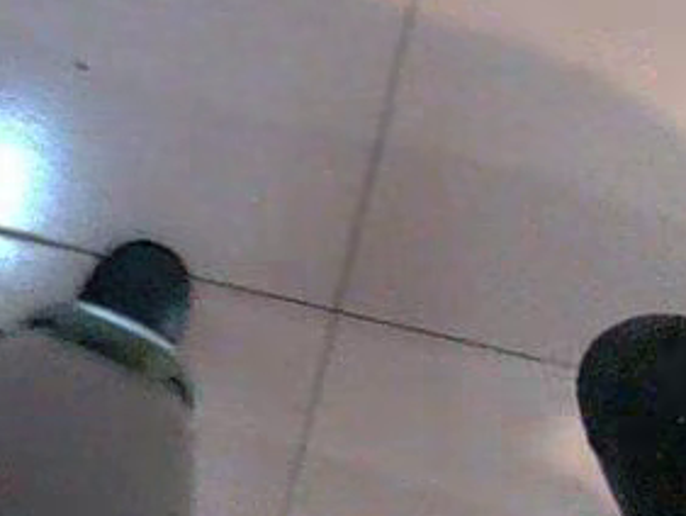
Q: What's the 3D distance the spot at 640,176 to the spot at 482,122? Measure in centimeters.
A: Somewhere around 11 cm.
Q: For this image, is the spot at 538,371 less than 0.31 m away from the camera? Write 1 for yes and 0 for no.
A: 0
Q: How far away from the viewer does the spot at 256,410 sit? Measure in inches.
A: Roughly 25 in.
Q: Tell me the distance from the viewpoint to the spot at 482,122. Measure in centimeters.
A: Somewhere near 64 cm.
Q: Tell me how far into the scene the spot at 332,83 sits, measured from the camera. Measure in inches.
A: I'd estimate 24 in.
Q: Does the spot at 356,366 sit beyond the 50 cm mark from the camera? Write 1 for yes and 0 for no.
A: 1
